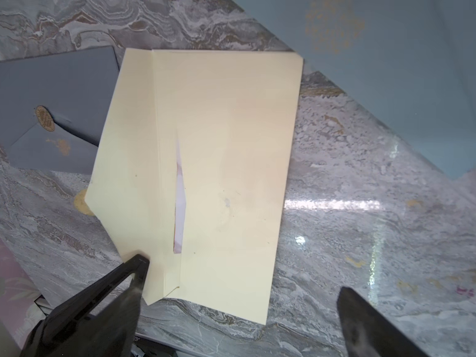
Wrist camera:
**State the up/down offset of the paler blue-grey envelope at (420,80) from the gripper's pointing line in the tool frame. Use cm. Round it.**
8 cm up.

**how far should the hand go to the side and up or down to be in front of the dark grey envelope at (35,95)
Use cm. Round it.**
21 cm left, 7 cm up.

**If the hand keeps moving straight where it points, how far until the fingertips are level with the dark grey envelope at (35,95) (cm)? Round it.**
Approximately 16 cm.

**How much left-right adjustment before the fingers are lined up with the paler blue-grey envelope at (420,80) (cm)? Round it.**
10 cm right.

